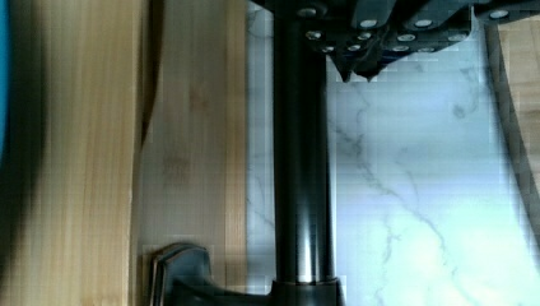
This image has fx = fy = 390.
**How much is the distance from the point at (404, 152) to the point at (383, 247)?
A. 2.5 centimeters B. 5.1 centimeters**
B.

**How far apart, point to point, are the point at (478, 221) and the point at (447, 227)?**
1.5 centimeters.

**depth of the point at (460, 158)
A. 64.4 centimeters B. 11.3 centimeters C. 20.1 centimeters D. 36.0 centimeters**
C.

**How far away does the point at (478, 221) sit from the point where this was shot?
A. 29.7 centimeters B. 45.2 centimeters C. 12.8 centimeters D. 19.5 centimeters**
D.

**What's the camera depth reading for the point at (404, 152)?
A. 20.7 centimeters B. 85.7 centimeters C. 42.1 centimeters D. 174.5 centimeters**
A.

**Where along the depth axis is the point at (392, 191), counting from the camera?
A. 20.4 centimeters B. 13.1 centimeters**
A.

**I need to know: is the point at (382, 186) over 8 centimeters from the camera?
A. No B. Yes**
B.

